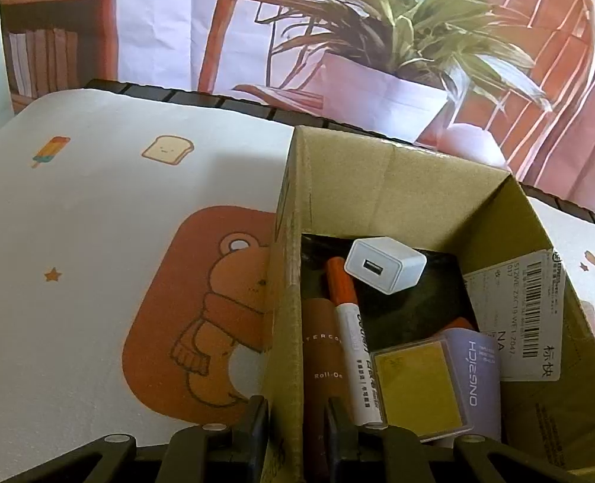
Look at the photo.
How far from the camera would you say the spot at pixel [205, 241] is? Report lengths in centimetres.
31.9 centimeters
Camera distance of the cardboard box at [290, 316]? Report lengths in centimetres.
15.3 centimeters
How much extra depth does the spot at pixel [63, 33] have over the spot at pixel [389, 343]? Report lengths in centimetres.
20.9 centimeters
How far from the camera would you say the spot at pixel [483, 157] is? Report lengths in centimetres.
50.3 centimeters
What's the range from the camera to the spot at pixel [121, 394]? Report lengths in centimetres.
22.3 centimeters
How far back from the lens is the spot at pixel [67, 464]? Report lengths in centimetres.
6.8 centimeters
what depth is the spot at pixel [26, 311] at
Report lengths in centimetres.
24.7 centimeters
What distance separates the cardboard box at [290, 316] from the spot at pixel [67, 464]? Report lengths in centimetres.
9.6 centimeters
